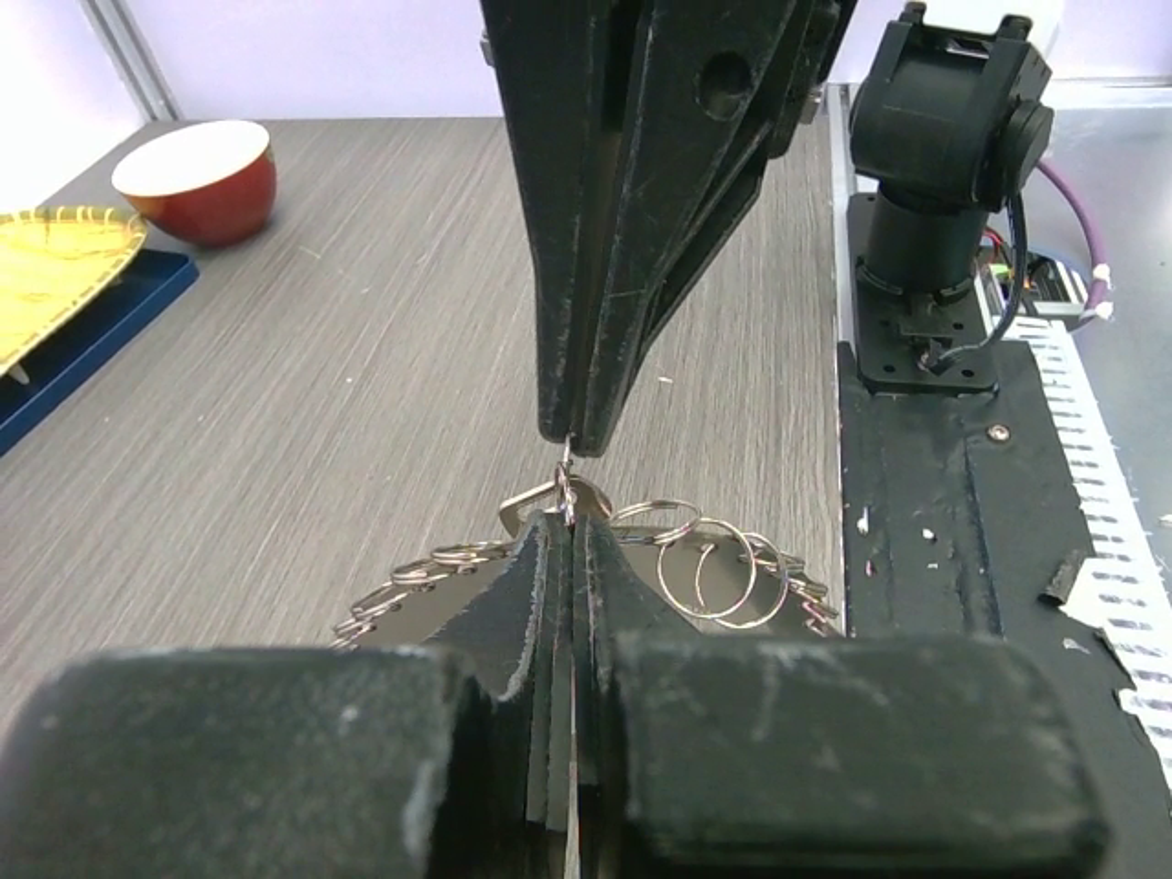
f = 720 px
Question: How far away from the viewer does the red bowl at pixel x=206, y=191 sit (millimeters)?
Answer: 509

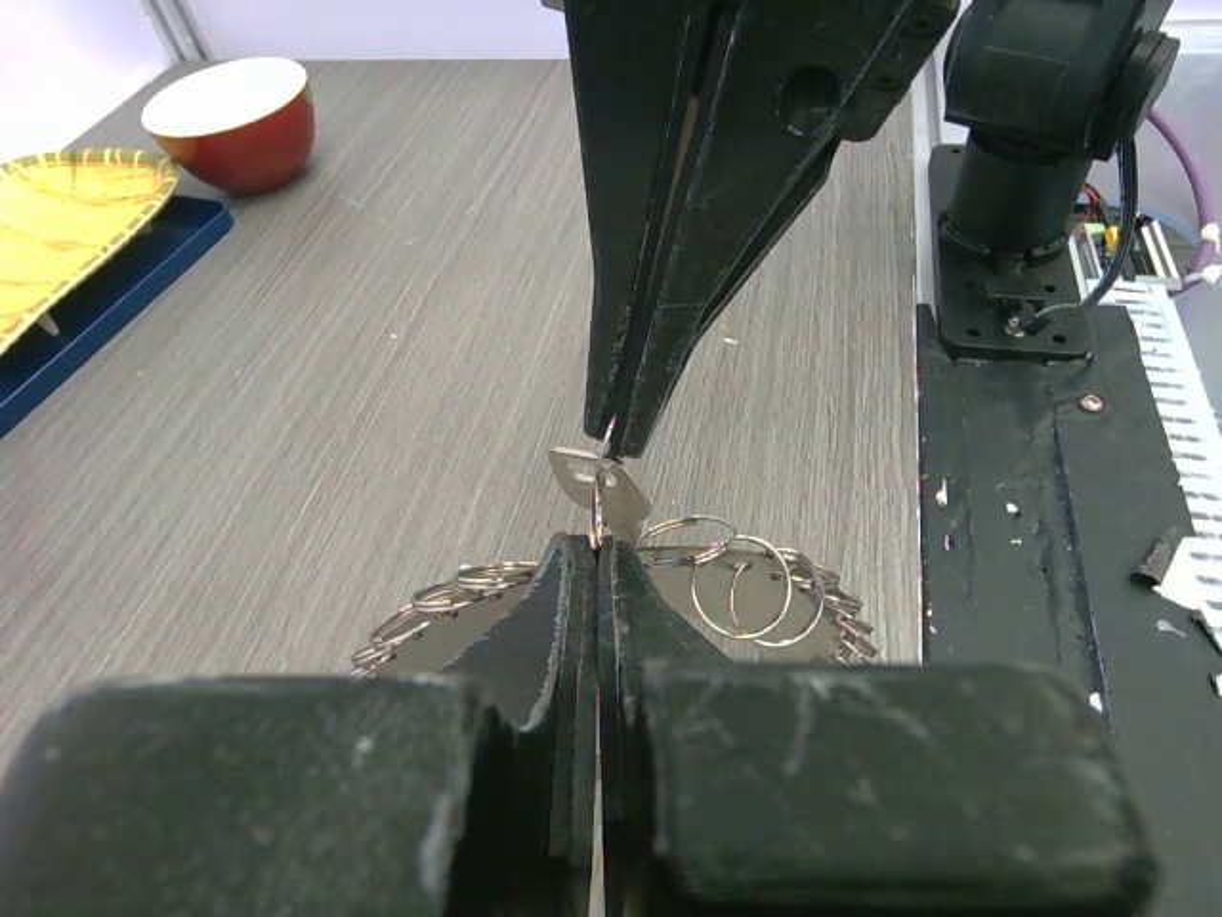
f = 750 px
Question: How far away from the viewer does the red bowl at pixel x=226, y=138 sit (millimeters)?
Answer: 496

